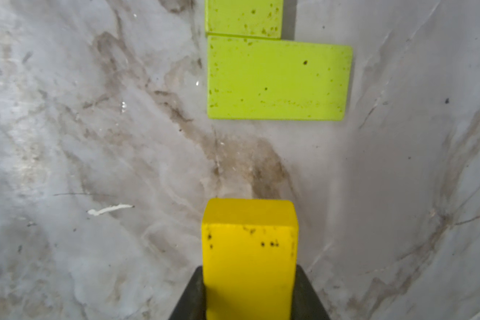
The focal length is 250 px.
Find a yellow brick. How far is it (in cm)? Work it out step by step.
Pixel: (248, 230)
Opposite edges: (203, 279), (294, 279)
Apparent size = 294 - 203 = 91 px
True size ≈ 3.0 cm
Distance = focal length * true size / apparent size = 250 * 3.0 / 91 = 8.2 cm
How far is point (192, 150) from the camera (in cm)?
11.3
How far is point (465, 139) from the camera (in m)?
0.14
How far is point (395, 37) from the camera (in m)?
0.12
